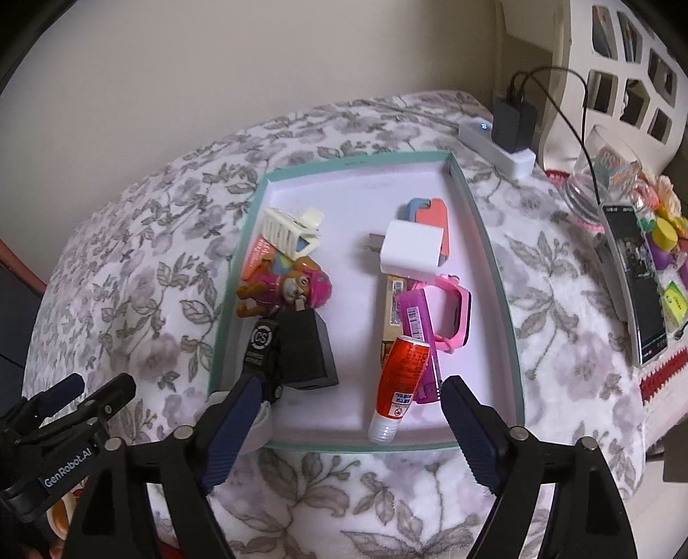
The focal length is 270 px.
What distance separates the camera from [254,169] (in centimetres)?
38.3

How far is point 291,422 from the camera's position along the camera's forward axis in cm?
18.5

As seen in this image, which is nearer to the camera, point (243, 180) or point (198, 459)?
point (198, 459)

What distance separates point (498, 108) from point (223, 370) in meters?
0.40

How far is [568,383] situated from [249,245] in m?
0.33

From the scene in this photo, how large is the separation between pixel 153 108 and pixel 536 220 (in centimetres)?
75.2

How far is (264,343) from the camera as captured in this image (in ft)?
0.64

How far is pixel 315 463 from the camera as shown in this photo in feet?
0.54

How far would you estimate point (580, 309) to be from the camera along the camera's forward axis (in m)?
0.18

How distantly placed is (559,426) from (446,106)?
50.8 cm

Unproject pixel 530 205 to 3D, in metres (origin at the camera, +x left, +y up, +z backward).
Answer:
(-0.213, 0.090, -0.252)

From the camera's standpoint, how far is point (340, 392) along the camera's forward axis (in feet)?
0.63

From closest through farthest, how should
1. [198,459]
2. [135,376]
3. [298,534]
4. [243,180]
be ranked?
[198,459] < [298,534] < [135,376] < [243,180]

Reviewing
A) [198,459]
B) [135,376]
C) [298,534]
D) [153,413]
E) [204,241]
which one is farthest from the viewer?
[204,241]

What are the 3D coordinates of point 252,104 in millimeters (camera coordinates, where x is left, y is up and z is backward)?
(191, 373, -465)

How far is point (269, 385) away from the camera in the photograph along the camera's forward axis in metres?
0.19

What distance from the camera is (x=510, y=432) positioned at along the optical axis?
63 mm

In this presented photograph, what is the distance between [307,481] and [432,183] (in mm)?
319

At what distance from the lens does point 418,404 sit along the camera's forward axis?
17.5 cm

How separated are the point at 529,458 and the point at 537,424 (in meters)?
0.14

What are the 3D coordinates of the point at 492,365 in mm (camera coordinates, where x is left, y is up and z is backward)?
(-113, -63, -177)

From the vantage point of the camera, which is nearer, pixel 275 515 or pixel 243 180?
pixel 275 515
